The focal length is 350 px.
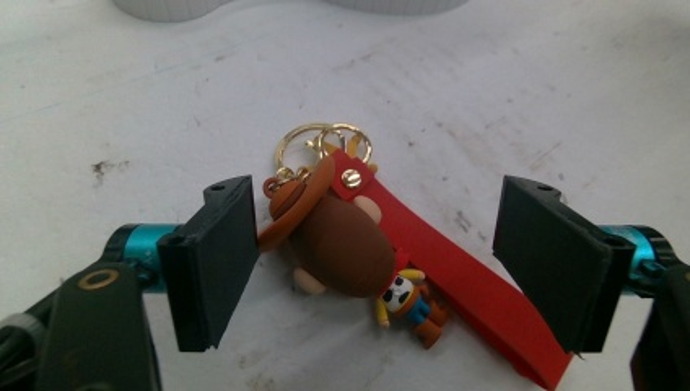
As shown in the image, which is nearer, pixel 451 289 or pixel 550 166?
pixel 451 289

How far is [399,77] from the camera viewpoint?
0.186 metres

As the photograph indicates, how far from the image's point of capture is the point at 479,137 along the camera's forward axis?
17.3 centimetres

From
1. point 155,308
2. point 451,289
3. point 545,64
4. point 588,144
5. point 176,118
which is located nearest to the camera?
point 155,308

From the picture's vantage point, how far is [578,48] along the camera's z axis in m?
0.225

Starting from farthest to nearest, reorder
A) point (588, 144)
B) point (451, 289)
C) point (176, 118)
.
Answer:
1. point (588, 144)
2. point (176, 118)
3. point (451, 289)

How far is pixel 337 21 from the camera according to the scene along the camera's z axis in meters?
0.201

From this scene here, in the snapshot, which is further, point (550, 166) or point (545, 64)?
point (545, 64)

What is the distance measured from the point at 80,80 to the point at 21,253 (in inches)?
3.17

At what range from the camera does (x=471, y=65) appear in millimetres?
200

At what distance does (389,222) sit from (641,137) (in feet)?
0.528

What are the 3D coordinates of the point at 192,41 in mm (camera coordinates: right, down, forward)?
(-77, -78, 177)

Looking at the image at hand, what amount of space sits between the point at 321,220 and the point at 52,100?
13.4 cm

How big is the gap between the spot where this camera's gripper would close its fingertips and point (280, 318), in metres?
0.047

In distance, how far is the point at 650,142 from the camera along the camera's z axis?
0.624 ft

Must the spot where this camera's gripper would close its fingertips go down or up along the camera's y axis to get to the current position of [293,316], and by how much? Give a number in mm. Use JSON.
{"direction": "down", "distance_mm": 34}

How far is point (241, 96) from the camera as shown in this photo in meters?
0.164

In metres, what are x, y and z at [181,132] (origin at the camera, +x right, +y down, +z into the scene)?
(-0.070, -0.027, 0.150)

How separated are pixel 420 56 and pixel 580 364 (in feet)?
0.529

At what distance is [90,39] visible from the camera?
16.8cm

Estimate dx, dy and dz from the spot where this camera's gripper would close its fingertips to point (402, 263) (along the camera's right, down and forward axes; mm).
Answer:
(11, 16, 10)

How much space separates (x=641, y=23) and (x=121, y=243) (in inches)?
13.41

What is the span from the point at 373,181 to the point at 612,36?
21.9 centimetres

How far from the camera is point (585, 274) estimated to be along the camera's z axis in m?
0.070

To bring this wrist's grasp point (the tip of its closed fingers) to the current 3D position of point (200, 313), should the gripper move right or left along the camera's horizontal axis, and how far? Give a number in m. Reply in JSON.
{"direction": "left", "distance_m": 0.037}

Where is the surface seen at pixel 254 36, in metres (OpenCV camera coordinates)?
(-0.048, -0.084, 0.185)

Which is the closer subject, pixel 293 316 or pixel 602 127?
pixel 293 316
